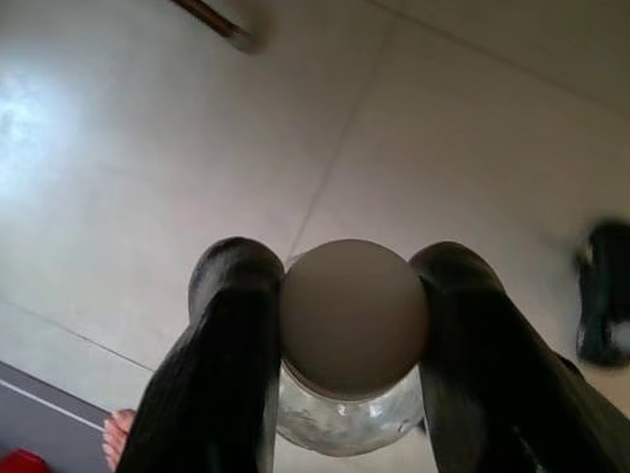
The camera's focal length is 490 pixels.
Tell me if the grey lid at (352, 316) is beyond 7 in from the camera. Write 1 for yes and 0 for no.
0
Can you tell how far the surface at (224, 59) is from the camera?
26.2 in
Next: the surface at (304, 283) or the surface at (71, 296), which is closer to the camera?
the surface at (304, 283)
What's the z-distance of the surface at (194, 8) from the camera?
22.9 in
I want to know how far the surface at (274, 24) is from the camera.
25.8 in
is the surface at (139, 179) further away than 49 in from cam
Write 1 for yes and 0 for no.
0
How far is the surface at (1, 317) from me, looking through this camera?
29.0 in
